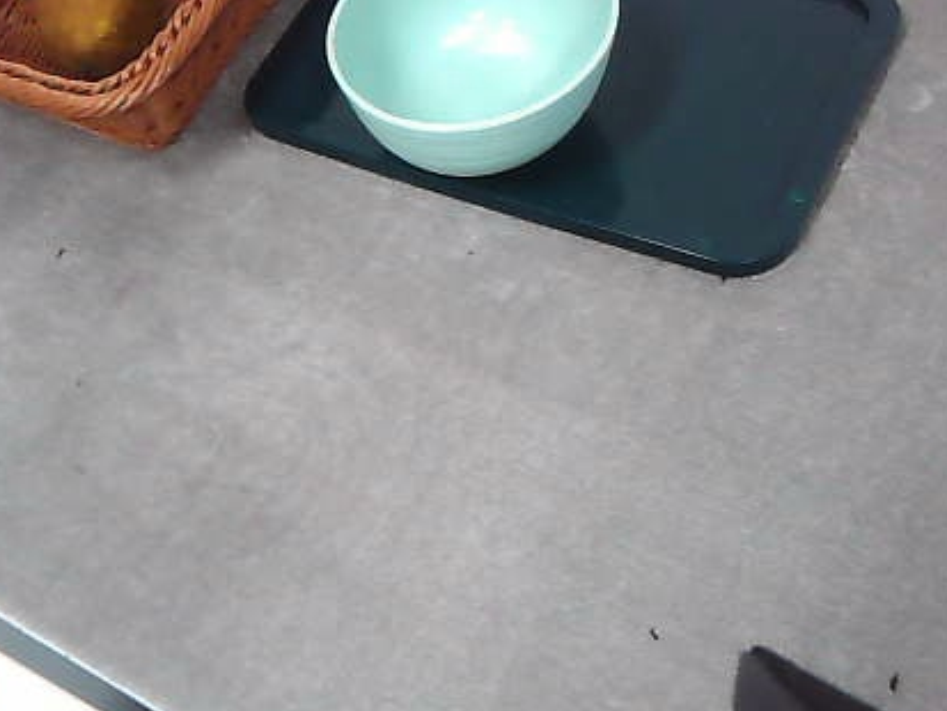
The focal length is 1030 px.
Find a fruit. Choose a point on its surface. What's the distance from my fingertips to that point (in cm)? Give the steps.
Where the fingertips would meet: at (363, 683), depth ≈ 12.3 cm
Fruit: at (99, 1), depth ≈ 48.8 cm
Ahead = object depth − fingertip depth = 48.8 − 12.3 = 36.5 cm
Right of the fingertips ≈ -12.1 cm
Down from the fingertips ≈ -23.4 cm
Distance = √(ahead² + right² + down²) = √(36.5² + (-12.1)² + (-23.4)²) = 45.0 cm
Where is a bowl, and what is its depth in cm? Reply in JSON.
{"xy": [471, 35], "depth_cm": 47.2}
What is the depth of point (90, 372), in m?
0.456
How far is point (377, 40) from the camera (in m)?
0.454
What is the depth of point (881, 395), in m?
0.375
